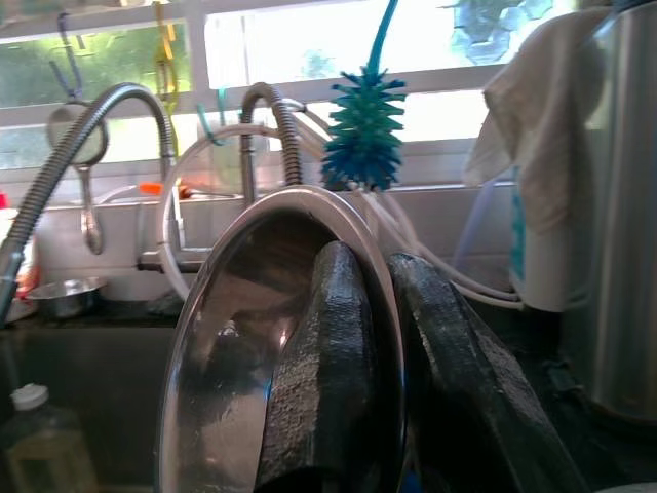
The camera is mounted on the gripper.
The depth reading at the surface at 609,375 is 25.4 cm.
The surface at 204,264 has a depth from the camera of 18.0 cm.
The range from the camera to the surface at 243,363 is 18.1 cm.
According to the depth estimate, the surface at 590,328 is 26.5 cm from the camera.
